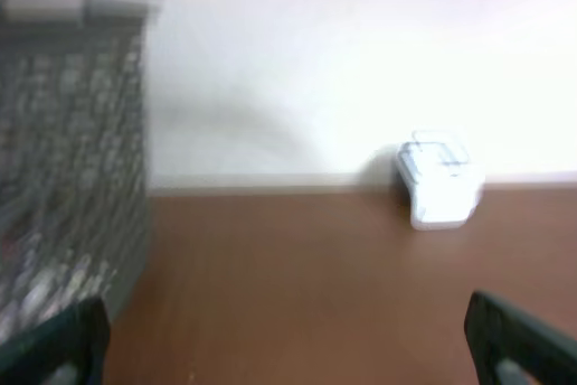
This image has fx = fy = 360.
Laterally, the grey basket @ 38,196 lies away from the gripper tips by 15 centimeters left.
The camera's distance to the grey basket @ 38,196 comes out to 21 centimeters.
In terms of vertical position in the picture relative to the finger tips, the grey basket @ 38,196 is further up.
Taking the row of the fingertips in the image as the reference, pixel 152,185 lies above it.
